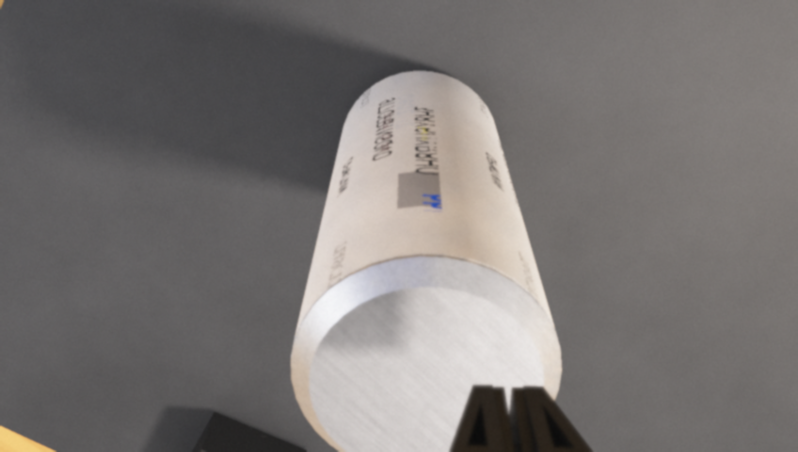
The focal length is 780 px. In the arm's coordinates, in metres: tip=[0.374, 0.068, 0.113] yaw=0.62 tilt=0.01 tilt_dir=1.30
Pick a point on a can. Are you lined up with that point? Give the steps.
Can: pixel (418, 275)
Where the gripper would land: (489, 340)
Offset right in the image: about -0.013 m
Offset up in the image: about 0.013 m
Image right, in the arm's axes = (cos(yaw), sin(yaw)) = (cos(0.62), sin(0.62)) = (0.814, 0.581)
Image up, in the arm's axes = (-sin(yaw), cos(yaw)) = (-0.581, 0.814)
Move = offset right * image right + offset up * image up = -0.013 * (0.814, 0.581) + 0.013 * (-0.581, 0.814) = (-0.018, 0.003) m
New position = tip + move = (0.374, 0.068) + (-0.018, 0.003) = (0.356, 0.071) m
Distance to move = sqrt((-0.018)^2 + 0.003^2) = 0.018 m
Lined up (within 0.02 m)? 0.018 < 0.02, so yes
